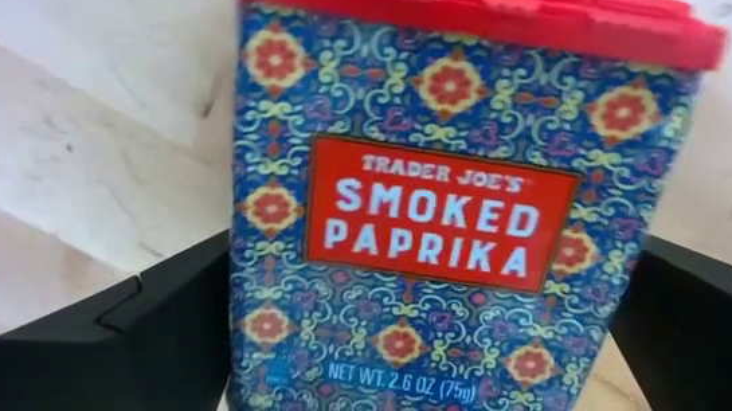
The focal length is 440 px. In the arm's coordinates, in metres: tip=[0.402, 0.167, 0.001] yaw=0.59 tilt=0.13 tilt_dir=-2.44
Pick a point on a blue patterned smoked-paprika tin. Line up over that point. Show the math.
Blue patterned smoked-paprika tin: pixel (461, 208)
Where the gripper would land: (433, 241)
Gap right in the image: about 0.004 m
Gap up in the image: about 0.028 m
Image right, in the arm's axes = (cos(yaw), sin(yaw)) = (cos(0.59), sin(0.59)) = (0.831, 0.556)
Image up, in the arm's axes = (-sin(yaw), cos(yaw)) = (-0.556, 0.831)
Move = gap right * image right + gap up * image up = 0.004 * (0.831, 0.556) + 0.028 * (-0.556, 0.831) = (-0.012, 0.025) m
Goal = tip + move = (0.402, 0.167) + (-0.012, 0.025) = (0.390, 0.192) m
Length of the move = sqrt((-0.012)^2 + 0.025^2) = 0.028 m
Already lined up (within 0.02 m)? 0.028 >= 0.02, so no
